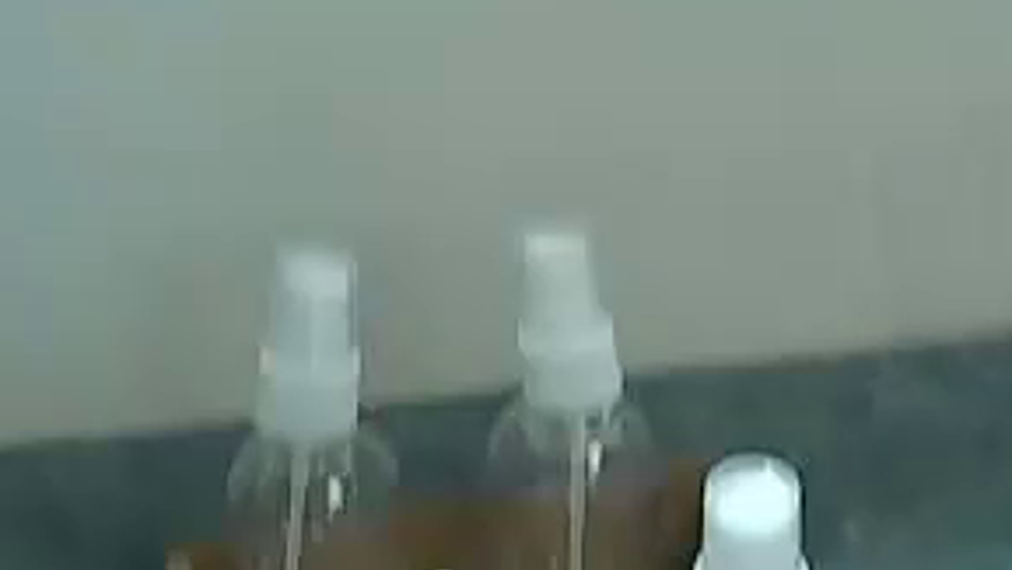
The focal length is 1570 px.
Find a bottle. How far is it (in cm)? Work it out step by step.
Position in the image: (313, 477)
Edges: (239, 454), (390, 454)
Size in pixels = 390 - 239 = 151 px
Real size ≈ 3.5 cm
Depth = focal length * real size / size in pixels = 1570 * 3.5 / 151 = 36.4 cm
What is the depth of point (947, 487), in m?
0.492
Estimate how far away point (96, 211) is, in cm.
46.6
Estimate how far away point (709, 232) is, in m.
0.507
